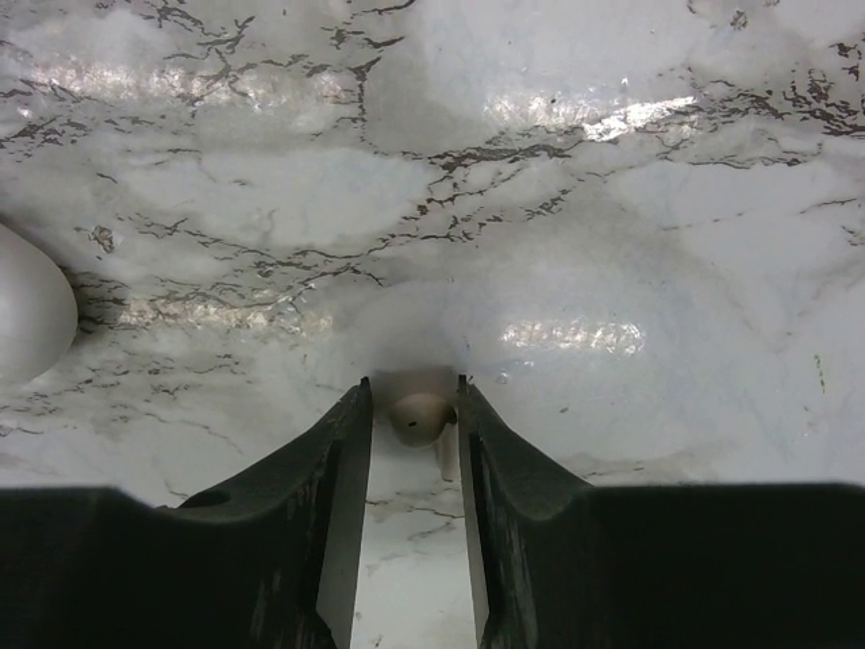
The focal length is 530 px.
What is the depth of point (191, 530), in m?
0.043
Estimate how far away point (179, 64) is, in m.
0.124
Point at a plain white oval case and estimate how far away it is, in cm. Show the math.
Position in the image: (37, 300)
Endpoints: (38, 250), (38, 375)
Size in pixels = 375 - 250 = 125 px
Real size ≈ 3.1 cm
Depth = focal length * real size / size in pixels = 530 * 3.1 / 125 = 13.1 cm
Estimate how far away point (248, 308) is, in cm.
14.4
